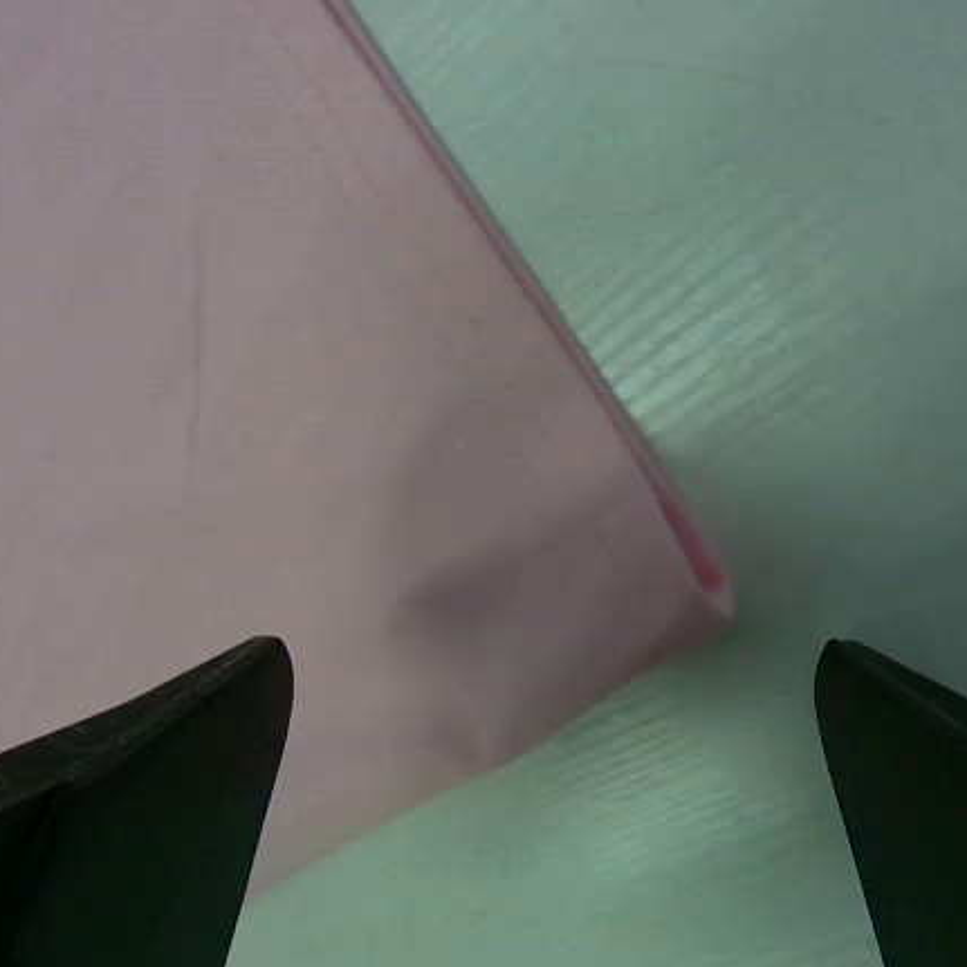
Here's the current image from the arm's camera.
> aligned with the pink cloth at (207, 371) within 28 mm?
nope
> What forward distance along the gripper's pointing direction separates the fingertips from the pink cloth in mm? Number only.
62
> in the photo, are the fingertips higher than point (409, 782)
yep
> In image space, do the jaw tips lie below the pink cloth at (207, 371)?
yep
